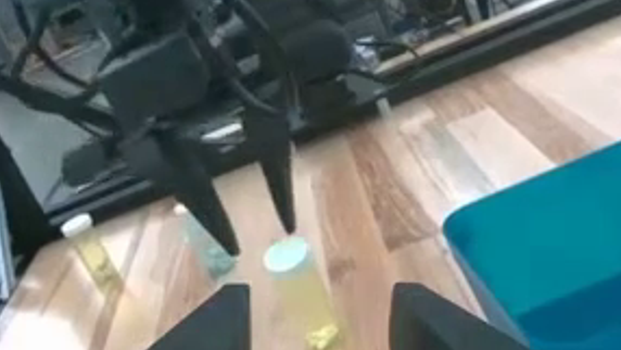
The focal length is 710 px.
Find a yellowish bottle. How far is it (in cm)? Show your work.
Pixel: (287, 259)
Endpoints: (280, 242), (328, 349)
Span in the image = sqrt((328 - 280)**2 + (349 - 242)**2) = 117 px
Real span ~ 6.9 cm
Distance from the camera = focal length * real span / span in the image = 710 * 6.9 / 117 = 41.9 cm
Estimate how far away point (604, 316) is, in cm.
34.6
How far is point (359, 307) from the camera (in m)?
0.438
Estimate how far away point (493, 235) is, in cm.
35.8
